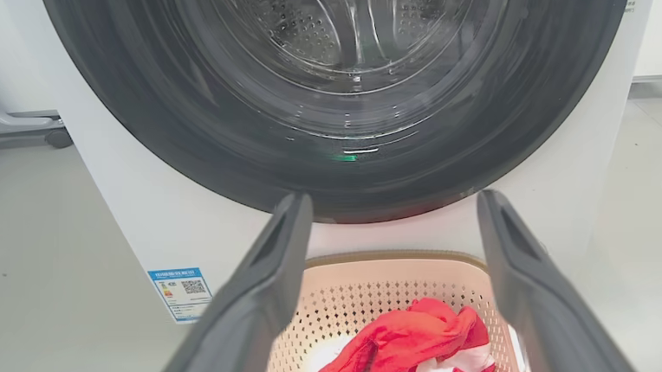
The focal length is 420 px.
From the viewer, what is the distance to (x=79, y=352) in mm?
551

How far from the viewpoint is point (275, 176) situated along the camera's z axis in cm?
42.8

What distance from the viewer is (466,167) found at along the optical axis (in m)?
0.406

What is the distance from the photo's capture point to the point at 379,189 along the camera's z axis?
0.425m

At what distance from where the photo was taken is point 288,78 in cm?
43.1

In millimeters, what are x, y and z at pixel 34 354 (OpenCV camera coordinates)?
(-348, 198, 546)

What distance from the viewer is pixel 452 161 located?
0.408 m

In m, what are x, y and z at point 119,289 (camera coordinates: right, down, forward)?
(-0.287, 0.141, 0.626)

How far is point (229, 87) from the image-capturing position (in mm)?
415

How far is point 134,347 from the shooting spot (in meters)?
0.563

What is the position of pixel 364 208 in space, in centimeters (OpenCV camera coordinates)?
(3.6, 2.3, 43.6)

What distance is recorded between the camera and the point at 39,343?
0.558 meters
